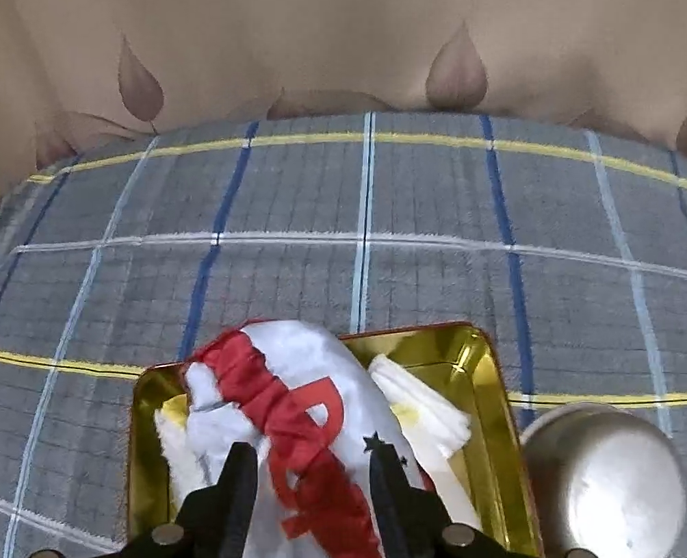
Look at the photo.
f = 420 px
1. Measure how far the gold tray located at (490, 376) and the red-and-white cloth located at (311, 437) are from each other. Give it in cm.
8.8 cm
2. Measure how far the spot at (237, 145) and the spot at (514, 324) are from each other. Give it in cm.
26.7 cm
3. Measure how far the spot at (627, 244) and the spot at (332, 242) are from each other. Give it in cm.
23.3 cm
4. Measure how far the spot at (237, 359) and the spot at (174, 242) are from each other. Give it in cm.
17.6 cm
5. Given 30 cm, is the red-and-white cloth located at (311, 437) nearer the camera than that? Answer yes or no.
yes
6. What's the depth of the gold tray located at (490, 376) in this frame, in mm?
181 mm
